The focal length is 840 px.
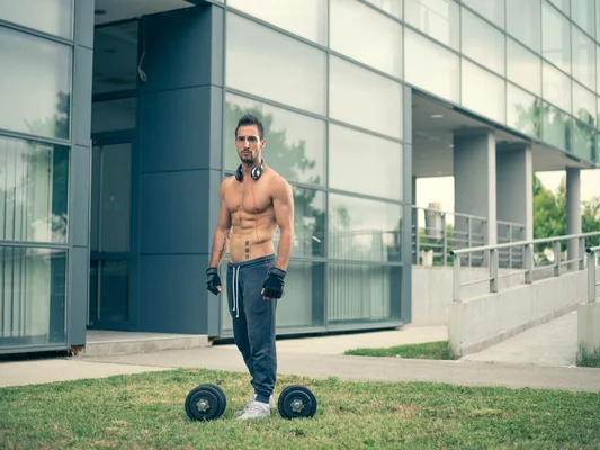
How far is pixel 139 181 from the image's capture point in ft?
44.9

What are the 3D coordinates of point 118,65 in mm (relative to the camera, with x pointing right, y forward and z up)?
(-3108, 14471, 2731)

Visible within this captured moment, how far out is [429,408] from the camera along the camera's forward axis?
640 cm

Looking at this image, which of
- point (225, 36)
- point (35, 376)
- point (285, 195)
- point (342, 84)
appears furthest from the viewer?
point (342, 84)

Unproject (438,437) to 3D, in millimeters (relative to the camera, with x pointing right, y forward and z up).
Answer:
(867, 5278, -1329)

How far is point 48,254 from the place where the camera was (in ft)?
35.0

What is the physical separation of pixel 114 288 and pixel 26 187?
3.95 meters

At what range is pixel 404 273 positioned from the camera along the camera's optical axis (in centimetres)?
1866

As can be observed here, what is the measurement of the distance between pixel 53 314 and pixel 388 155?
30.9 ft

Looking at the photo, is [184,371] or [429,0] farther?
[429,0]

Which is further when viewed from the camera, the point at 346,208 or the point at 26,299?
the point at 346,208

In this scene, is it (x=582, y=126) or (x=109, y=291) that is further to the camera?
(x=582, y=126)

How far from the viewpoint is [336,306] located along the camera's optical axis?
1631 centimetres

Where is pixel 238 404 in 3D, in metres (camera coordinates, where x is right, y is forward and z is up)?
(-0.49, 6.63, -1.41)

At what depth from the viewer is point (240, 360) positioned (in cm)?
1079

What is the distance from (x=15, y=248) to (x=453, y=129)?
16.2 meters

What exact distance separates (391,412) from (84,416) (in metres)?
2.23

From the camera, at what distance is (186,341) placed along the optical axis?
12.6m

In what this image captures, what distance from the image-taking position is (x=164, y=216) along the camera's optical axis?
13.5 m

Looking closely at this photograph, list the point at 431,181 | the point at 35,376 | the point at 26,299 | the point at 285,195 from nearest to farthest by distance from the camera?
1. the point at 285,195
2. the point at 35,376
3. the point at 26,299
4. the point at 431,181

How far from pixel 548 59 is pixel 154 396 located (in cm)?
2221

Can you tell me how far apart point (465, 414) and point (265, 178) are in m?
2.26

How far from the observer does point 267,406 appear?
5.99 m
